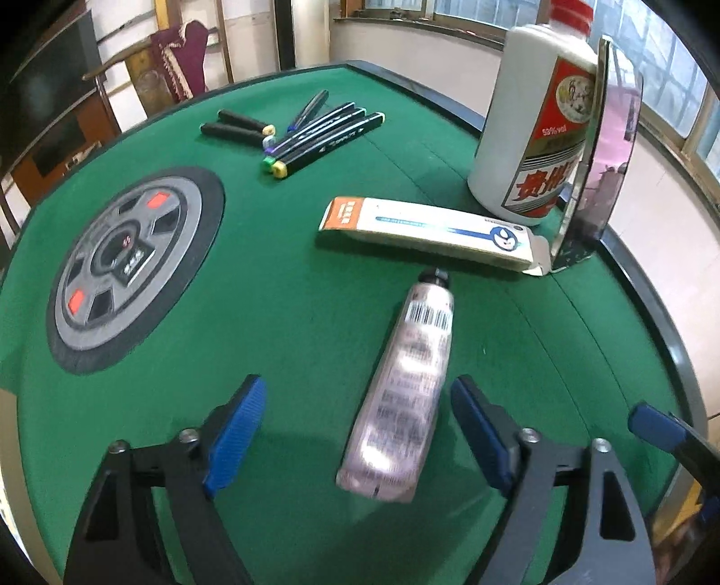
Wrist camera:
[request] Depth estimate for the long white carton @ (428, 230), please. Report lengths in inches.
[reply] I'd estimate 6 inches.
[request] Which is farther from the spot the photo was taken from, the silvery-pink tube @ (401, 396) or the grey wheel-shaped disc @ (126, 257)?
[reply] The grey wheel-shaped disc is farther.
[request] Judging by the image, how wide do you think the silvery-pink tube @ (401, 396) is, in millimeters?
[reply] 33 millimeters
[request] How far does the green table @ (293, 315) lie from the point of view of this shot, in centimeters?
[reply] The depth is 15 centimeters.
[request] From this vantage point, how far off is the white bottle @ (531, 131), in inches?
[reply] 5 inches.
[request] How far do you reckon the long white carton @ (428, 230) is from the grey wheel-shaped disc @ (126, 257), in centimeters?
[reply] Around 23 centimeters, point to point.
